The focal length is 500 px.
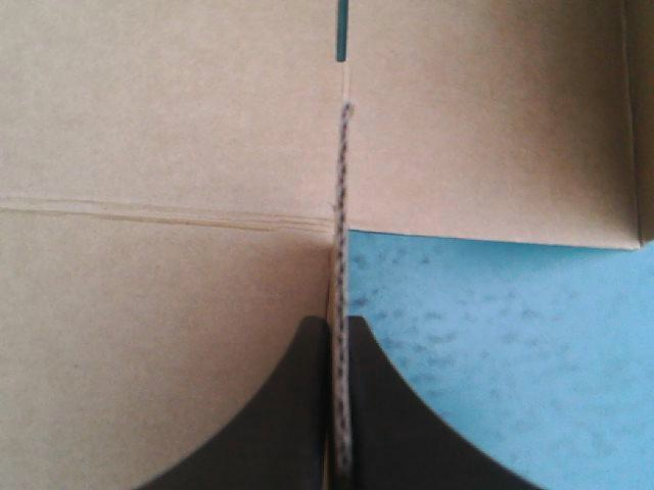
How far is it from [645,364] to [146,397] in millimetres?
160

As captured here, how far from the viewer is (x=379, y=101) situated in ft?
0.583

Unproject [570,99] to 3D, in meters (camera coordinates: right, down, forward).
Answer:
(0.087, -0.044, 0.182)

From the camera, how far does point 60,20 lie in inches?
6.95

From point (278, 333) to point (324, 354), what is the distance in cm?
6.4

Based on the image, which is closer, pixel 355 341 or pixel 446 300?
pixel 355 341

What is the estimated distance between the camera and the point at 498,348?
165 millimetres

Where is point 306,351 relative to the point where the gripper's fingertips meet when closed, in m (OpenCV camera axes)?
(-0.005, -0.006, -0.023)

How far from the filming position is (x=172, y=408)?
0.155 meters

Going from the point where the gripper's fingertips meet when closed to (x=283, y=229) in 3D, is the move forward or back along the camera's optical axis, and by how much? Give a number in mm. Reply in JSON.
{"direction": "forward", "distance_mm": 45}

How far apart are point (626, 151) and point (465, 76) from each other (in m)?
0.062

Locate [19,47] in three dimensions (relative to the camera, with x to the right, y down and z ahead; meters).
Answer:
(-0.105, -0.059, 0.174)

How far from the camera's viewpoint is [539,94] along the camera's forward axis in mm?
182

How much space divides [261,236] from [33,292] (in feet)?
0.237

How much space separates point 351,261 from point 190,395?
65 mm

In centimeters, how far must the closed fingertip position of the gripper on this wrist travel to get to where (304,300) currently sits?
4.2

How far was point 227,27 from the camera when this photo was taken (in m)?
0.179

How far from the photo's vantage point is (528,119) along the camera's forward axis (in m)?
0.180

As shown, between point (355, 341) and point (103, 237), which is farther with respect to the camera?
point (103, 237)

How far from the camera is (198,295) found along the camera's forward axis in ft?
0.530

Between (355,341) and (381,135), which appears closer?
(355,341)

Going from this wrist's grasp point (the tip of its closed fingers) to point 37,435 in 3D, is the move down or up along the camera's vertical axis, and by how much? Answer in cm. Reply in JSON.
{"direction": "down", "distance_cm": 3.2}

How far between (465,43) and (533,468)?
0.474ft

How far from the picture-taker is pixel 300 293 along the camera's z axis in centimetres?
16.3

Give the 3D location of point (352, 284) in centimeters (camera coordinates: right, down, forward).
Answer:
(0.8, 2.1, 16.4)
